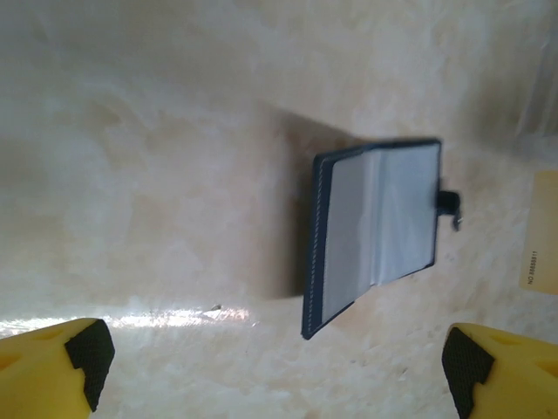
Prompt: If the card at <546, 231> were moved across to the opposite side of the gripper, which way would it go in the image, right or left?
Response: left

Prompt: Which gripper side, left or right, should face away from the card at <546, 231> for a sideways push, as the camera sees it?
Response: left

